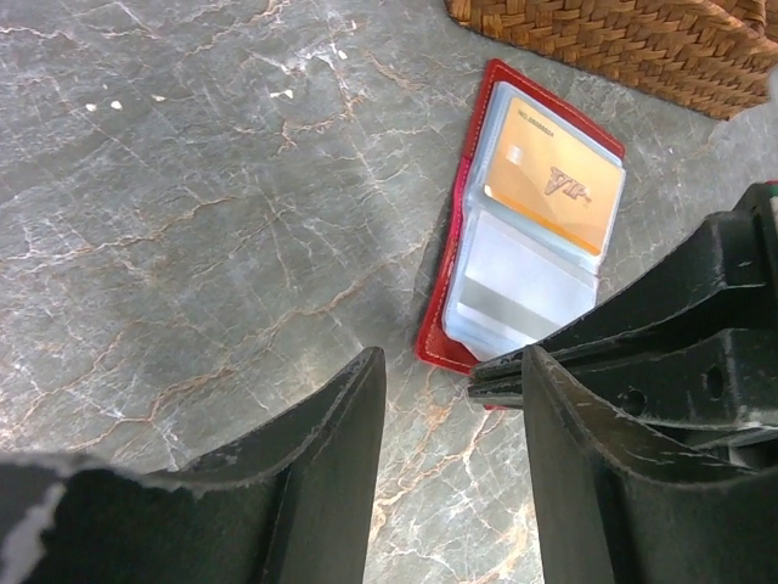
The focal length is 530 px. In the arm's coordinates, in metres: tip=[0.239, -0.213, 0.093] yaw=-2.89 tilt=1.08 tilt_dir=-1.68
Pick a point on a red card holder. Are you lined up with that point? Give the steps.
Red card holder: at (441, 352)
Spot straight below the gripper: (342, 353)
Offset right in the image ≈ 0.044 m
Offset up in the image ≈ 0.000 m
Image right, in the arm's axes = (cos(yaw), sin(yaw)) = (cos(-2.89), sin(-2.89)) = (-0.969, -0.249)
Image up, in the arm's axes = (-sin(yaw), cos(yaw)) = (0.249, -0.969)
Move = offset right × image right + offset up × image up = 0.044 × (-0.969, -0.249) + 0.000 × (0.249, -0.969) = (-0.043, -0.011) m
New position = tip + move = (0.239, -0.213) + (-0.043, -0.011) = (0.196, -0.224) m
Length of the move = √((-0.043)² + (-0.011)²) = 0.044 m
Lined up (within 0.02 m)? 0.044 ≥ 0.02, so no
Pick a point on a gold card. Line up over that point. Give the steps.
Gold card: at (552, 179)
Spot straight below the gripper: (342, 353)
Offset right in the image ≈ 0.106 m
Offset up in the image ≈ 0.088 m
Image right, in the arm's axes = (cos(yaw), sin(yaw)) = (cos(-2.89), sin(-2.89)) = (-0.969, -0.249)
Image up, in the arm's axes = (-sin(yaw), cos(yaw)) = (0.249, -0.969)
Move = offset right × image right + offset up × image up = 0.106 × (-0.969, -0.249) + 0.088 × (0.249, -0.969) = (-0.081, -0.112) m
New position = tip + move = (0.239, -0.213) + (-0.081, -0.112) = (0.158, -0.325) m
Length of the move = √((-0.081)² + (-0.112)²) = 0.138 m
Lined up before the move (within 0.02 m)? 0.138 ≥ 0.02, so no
